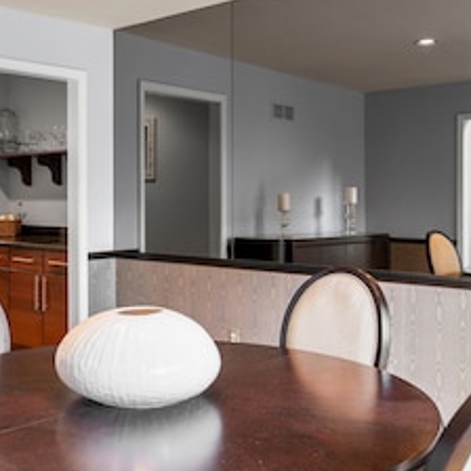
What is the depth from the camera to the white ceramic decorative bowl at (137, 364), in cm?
159.2
